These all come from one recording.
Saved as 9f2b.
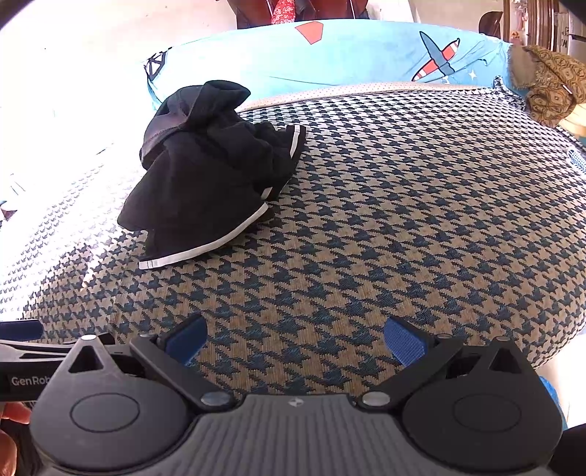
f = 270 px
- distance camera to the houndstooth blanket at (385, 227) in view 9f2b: 9 inches.
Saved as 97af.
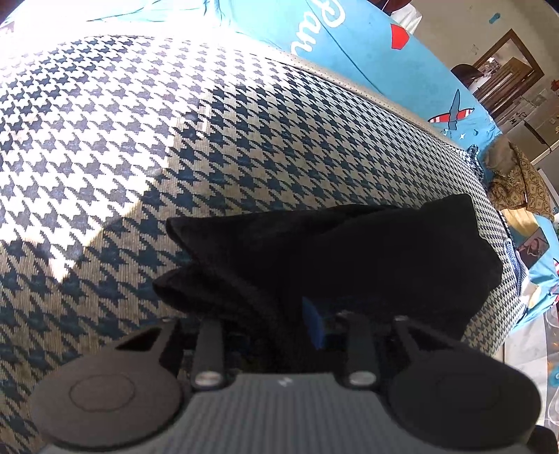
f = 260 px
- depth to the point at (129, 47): 8 inches.
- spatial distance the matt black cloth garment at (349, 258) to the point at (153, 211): 6 inches.
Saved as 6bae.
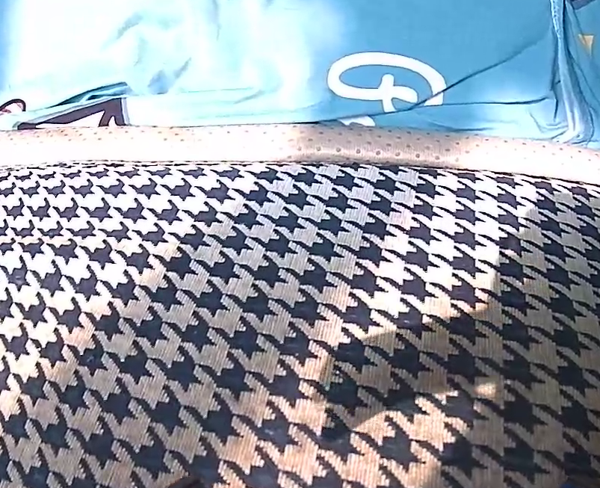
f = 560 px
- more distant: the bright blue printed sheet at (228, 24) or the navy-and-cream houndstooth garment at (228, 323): The bright blue printed sheet.
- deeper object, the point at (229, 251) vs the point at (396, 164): The point at (396, 164).
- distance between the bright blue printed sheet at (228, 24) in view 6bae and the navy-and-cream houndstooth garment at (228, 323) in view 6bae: 9 inches.
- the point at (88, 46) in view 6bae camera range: 16 inches.
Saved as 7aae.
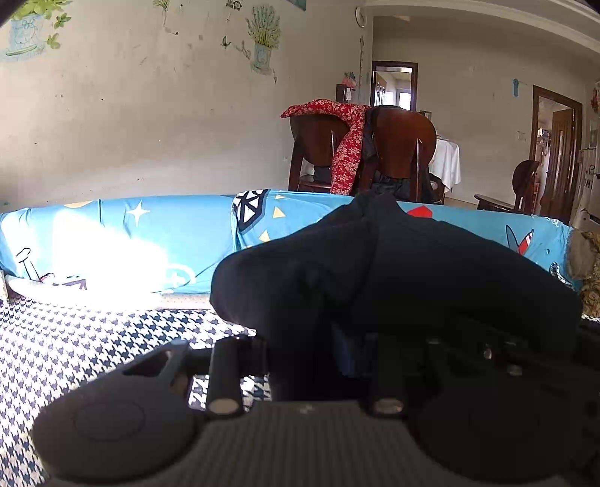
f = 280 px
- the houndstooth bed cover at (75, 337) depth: 12 inches.
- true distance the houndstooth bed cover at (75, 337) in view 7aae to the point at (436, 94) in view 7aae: 162 inches.
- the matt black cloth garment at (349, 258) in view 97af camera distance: 8 inches.
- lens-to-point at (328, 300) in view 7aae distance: 6 inches.
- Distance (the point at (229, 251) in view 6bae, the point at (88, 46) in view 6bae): 9 inches.
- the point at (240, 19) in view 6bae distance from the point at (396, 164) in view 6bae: 6 inches.
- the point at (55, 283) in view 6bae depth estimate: 12 inches.
